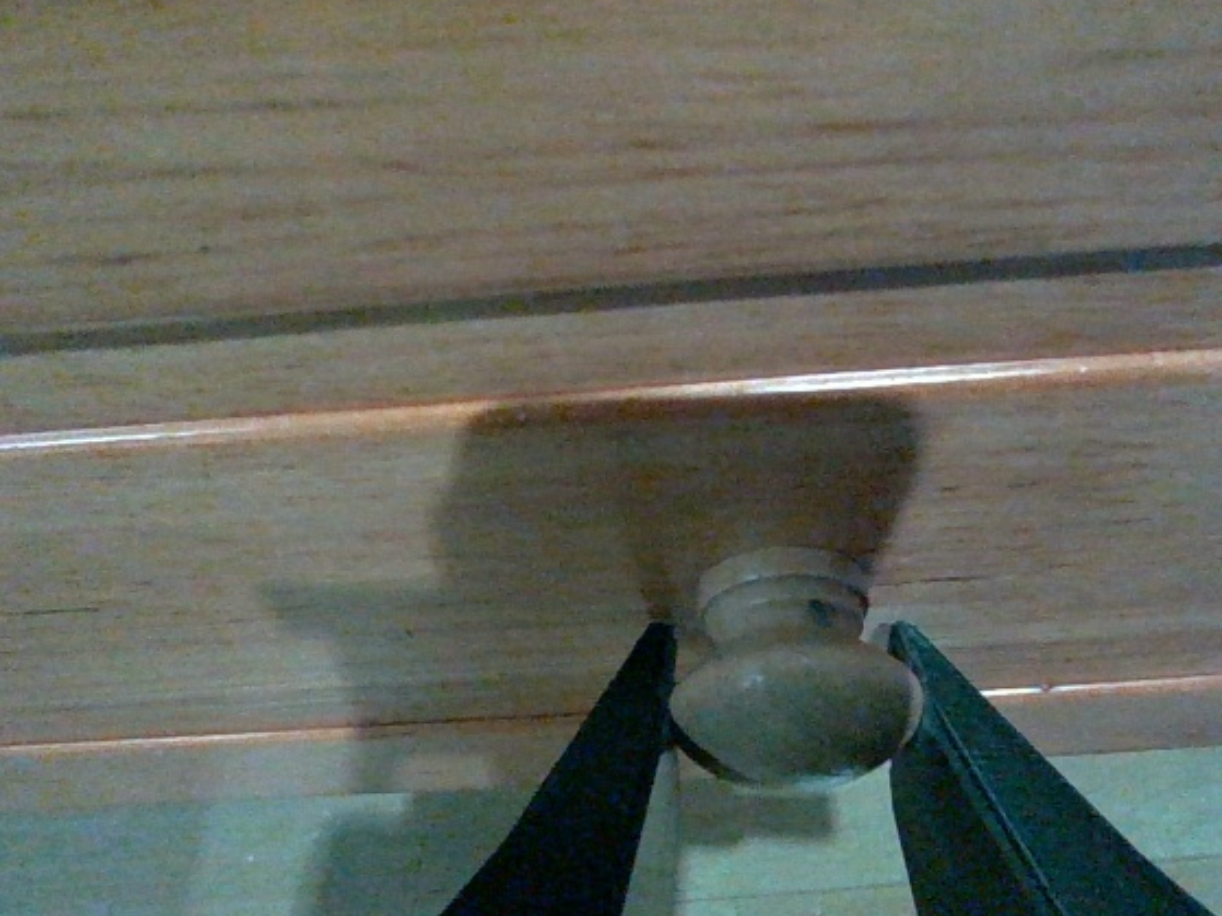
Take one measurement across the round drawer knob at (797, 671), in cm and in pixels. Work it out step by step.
True span ≈ 2.3 cm
Edges: (792, 789), (803, 549)
Span in pixels = √((803 − 792)² + (789 − 549)²) = 240 px
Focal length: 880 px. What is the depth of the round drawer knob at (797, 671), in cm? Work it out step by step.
Depth = focal length × true span / span in pixels = 880 × 2.3 / 240 = 8.4 cm
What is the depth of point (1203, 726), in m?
0.138
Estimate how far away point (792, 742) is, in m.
0.079
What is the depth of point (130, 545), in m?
0.079
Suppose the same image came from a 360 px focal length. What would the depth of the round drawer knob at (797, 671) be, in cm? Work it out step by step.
Depth = focal length × true span / span in pixels = 360 × 2.3 / 240 = 3.4 cm
